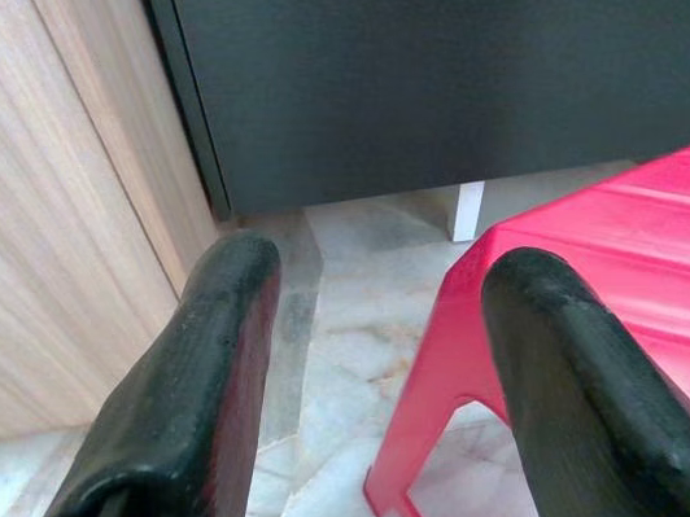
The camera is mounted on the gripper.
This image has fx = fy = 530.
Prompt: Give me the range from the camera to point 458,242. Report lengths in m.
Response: 0.922 metres

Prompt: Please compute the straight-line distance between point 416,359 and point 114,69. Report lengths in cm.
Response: 28.6 centimetres

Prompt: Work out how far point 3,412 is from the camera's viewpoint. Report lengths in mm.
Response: 578 millimetres

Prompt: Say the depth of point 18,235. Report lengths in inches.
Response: 15.5 inches

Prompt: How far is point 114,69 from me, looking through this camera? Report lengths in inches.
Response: 14.0 inches

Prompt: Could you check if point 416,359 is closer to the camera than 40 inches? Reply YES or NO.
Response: YES

